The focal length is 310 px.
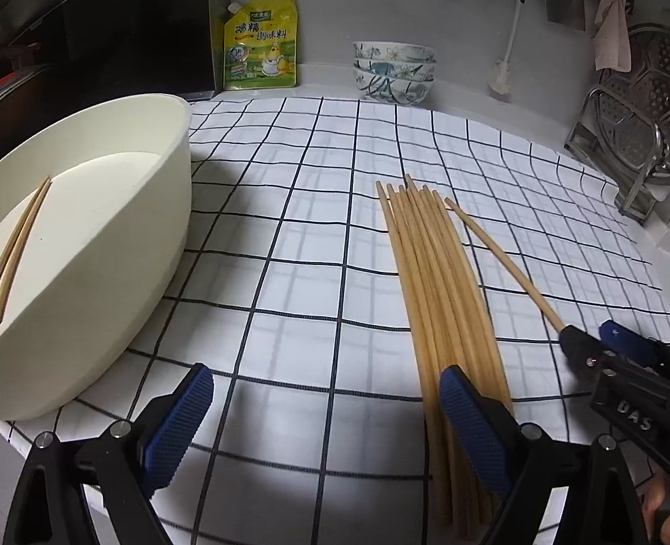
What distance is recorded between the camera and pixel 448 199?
0.801 feet

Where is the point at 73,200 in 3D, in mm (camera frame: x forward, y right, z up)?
(182, -221, 64)

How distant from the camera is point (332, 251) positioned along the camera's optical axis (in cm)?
19.4

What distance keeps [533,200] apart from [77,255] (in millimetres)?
367

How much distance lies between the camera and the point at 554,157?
1.038ft

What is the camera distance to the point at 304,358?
145 mm

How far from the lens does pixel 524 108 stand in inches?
16.92

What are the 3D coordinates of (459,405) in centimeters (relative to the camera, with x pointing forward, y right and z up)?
(9.4, 4.4, -4.7)

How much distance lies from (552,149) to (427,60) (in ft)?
1.023

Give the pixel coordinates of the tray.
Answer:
(9, 258)

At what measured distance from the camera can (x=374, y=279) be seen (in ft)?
0.598

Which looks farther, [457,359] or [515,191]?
[515,191]

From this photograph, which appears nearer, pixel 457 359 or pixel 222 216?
pixel 457 359

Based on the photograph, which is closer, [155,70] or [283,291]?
[283,291]

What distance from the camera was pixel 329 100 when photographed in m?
0.346

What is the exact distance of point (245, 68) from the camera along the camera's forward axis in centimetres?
41.0

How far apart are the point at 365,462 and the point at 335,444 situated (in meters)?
0.016

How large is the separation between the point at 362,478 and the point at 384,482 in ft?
0.033
